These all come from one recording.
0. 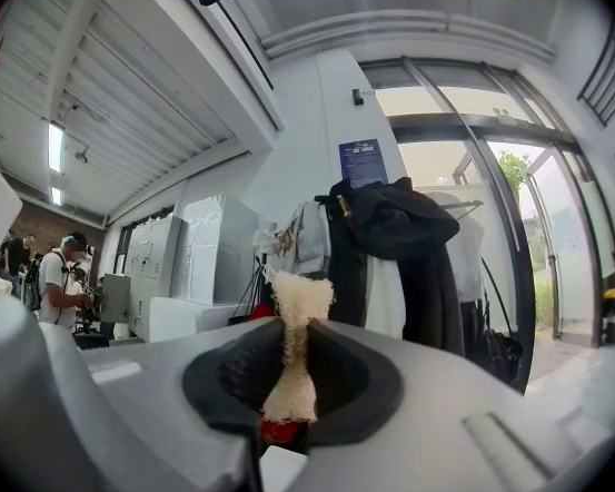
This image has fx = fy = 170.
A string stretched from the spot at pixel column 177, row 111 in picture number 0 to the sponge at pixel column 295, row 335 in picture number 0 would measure 217 centimeters.
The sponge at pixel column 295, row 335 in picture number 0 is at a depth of 10 centimeters.
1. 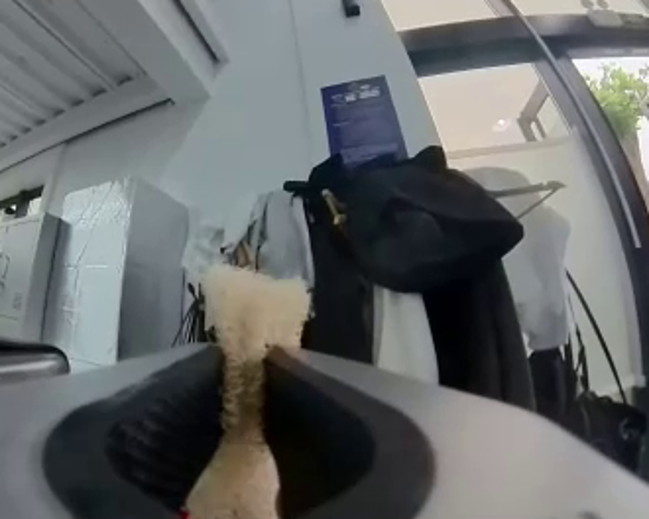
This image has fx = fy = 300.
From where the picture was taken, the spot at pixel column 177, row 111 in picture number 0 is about 111 centimeters away.
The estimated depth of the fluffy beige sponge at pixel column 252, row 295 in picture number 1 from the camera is 10 centimeters.
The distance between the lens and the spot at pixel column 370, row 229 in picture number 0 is 54 centimeters.
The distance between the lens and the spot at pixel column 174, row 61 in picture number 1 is 113 centimeters.
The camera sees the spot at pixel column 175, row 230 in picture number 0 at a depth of 100 centimeters.
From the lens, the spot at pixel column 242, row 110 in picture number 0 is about 103 centimeters away.
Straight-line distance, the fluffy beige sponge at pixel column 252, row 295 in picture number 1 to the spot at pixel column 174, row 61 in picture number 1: 159 centimeters.
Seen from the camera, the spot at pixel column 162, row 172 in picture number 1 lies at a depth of 135 centimeters.
